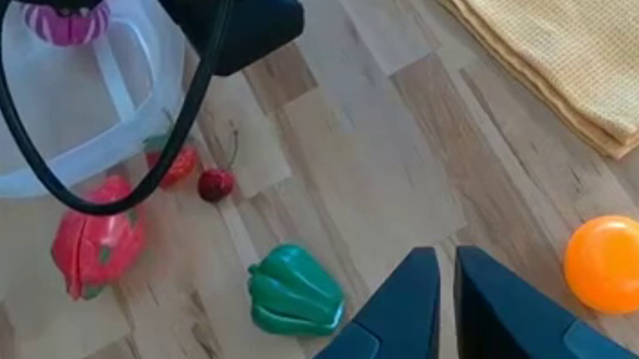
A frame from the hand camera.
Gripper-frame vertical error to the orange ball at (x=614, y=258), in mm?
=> 106 mm down
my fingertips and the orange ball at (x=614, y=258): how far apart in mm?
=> 253 mm
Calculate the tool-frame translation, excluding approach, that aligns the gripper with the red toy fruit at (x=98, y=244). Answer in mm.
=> 186 mm to the left, then 108 mm down
